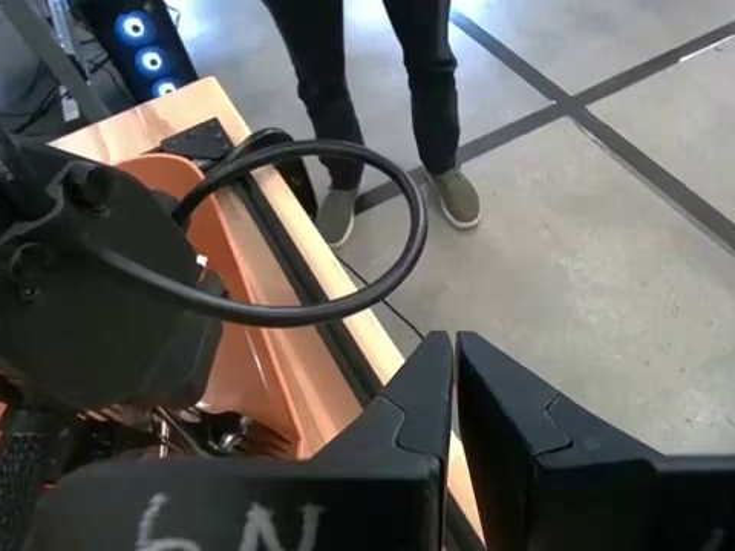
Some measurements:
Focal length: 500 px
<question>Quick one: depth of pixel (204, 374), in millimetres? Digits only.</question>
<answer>188</answer>
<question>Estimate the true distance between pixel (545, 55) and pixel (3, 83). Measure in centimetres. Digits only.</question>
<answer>197.8</answer>
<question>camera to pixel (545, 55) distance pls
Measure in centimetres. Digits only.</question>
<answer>192.5</answer>
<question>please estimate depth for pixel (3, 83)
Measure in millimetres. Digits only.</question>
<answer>1828</answer>
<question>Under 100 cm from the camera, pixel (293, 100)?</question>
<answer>No</answer>
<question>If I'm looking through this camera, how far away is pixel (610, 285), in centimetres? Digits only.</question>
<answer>130.0</answer>
